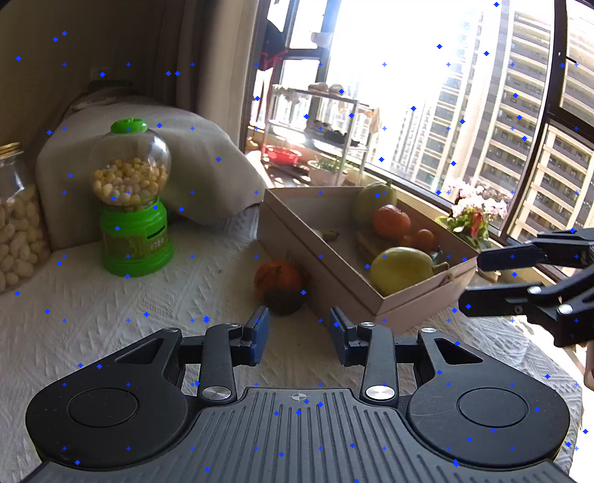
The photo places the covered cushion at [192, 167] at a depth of 28.3 centimetres.
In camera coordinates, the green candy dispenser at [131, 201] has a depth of 21.8 centimetres.
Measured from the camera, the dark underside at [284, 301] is 23.8 centimetres away.
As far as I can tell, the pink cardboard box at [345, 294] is 21.4 centimetres from the camera.
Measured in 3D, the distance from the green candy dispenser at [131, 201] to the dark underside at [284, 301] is 16.6 centimetres.
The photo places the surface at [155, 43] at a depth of 54.0 centimetres.
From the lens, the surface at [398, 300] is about 20.1 centimetres away.
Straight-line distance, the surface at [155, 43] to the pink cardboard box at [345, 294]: 80.3 centimetres.
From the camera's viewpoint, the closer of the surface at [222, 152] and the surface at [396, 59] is the surface at [222, 152].
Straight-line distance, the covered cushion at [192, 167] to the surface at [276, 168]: 227.8 centimetres.
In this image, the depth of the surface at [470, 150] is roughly 168.7 centimetres.
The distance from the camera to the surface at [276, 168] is 247.5 centimetres.
